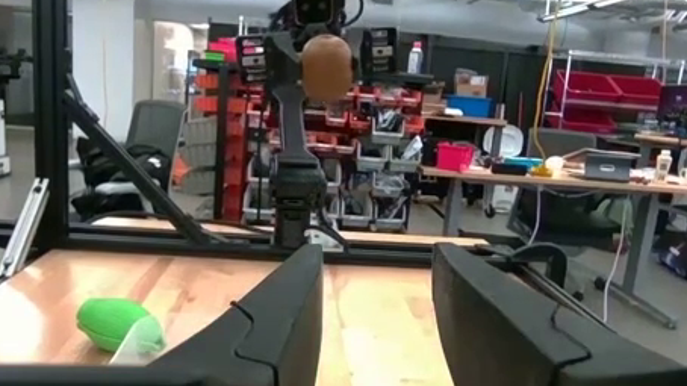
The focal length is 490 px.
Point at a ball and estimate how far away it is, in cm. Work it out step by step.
Position in the image: (109, 315)
Edge pixels: (77, 325), (159, 325)
Size in pixels = 159 - 77 = 82 px
Physical size ≈ 7.8 cm
Distance = focal length * physical size / size in pixels = 490 * 7.8 / 82 = 46.6 cm
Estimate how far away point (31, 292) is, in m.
0.577
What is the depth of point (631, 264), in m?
2.901
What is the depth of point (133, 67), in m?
4.820
